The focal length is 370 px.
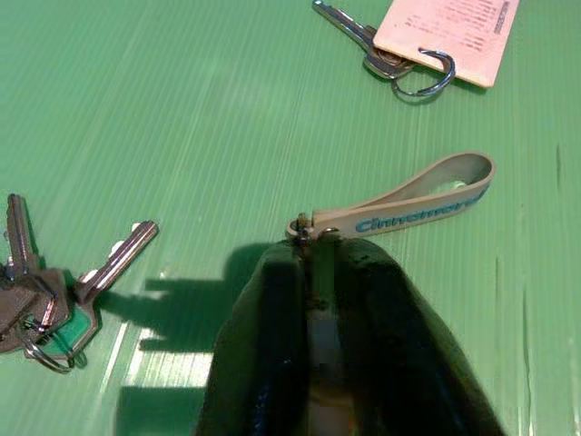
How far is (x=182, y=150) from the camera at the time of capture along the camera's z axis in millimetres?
127

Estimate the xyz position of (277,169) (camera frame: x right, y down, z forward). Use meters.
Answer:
(-0.004, -0.016, 0.124)

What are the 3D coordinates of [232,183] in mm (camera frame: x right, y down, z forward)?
(-19, -11, 123)

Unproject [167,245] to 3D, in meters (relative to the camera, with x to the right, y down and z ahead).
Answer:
(-0.039, 0.009, 0.116)

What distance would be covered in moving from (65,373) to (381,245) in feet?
0.330

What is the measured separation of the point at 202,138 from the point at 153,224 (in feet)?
0.115

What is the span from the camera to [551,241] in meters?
0.118

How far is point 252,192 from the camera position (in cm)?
12.2

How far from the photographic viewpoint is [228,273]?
0.374ft

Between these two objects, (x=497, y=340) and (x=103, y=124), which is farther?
(x=103, y=124)

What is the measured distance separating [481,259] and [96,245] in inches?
4.79

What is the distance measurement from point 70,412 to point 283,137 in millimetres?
104

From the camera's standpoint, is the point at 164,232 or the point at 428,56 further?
the point at 428,56

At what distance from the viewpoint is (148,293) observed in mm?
112

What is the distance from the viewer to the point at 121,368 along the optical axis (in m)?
0.105

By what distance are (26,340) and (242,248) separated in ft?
0.211

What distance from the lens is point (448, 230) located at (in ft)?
0.383

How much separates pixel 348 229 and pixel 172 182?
6.1 centimetres

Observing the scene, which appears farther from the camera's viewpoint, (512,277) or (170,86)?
(170,86)

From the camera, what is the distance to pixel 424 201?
0.384ft

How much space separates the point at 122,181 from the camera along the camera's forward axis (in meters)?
0.122
